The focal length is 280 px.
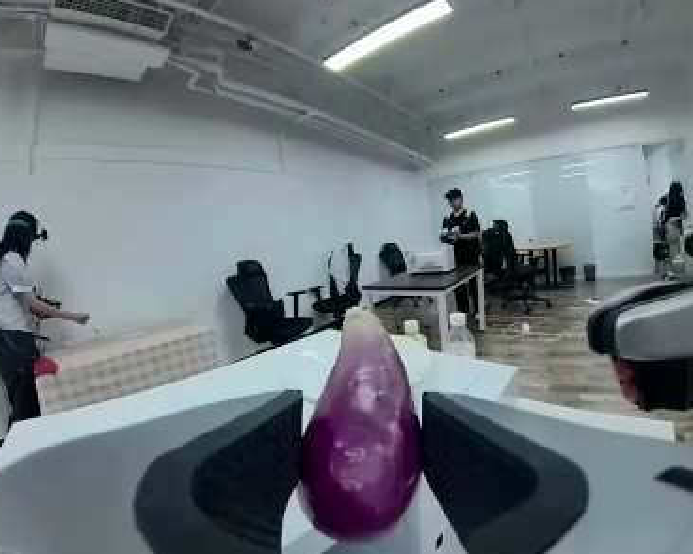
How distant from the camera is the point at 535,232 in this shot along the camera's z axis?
15.814 ft

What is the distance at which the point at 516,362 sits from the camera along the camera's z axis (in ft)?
7.29

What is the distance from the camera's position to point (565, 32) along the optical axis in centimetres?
245.7

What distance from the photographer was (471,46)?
3.03 metres

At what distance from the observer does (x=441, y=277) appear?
97.58 inches

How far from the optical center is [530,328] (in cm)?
284.3

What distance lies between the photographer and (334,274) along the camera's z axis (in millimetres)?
3841

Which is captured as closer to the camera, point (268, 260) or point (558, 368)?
point (558, 368)

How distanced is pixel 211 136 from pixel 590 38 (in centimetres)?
525.2

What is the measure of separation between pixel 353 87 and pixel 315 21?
1558 mm

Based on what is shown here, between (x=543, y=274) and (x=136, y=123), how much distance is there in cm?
635.8

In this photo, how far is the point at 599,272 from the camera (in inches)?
165.22

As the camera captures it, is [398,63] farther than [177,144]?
Yes

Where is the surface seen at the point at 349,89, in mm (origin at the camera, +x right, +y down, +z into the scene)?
(17, -2899, 3892)

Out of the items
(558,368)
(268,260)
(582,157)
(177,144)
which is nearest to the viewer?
(558,368)

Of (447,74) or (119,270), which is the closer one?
(119,270)

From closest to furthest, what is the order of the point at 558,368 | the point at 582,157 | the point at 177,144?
1. the point at 558,368
2. the point at 177,144
3. the point at 582,157

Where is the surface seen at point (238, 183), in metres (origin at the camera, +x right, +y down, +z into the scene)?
(-1.192, -1.009, 2.929)

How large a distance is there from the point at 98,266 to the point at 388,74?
4.42 m

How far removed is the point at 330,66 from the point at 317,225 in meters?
2.00

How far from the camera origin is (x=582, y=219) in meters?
4.24

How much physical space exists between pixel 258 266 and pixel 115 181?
1.56 m

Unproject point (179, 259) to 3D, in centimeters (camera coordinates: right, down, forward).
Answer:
(-157.4, -15.5, 249.4)
